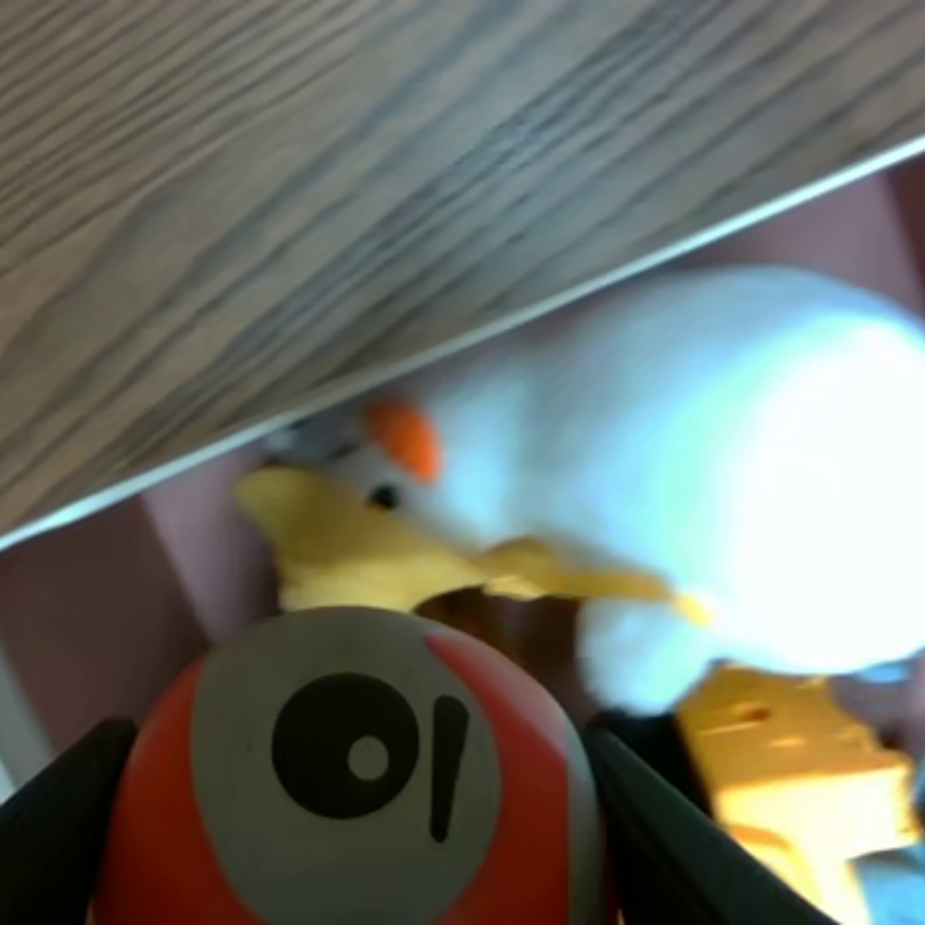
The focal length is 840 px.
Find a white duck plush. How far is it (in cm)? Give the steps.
Location: (715, 432)
Endpoints: (614, 299), (694, 682)
Size in pixels = √((694 − 614)² + (682 − 299)²) = 391 px
Actual size ≈ 6.6 cm
Distance = focal length × actual size / size in pixels = 840 × 6.6 / 391 = 14.2 cm
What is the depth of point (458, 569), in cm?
15.2
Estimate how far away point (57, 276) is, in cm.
20.8
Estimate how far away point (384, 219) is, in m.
0.196
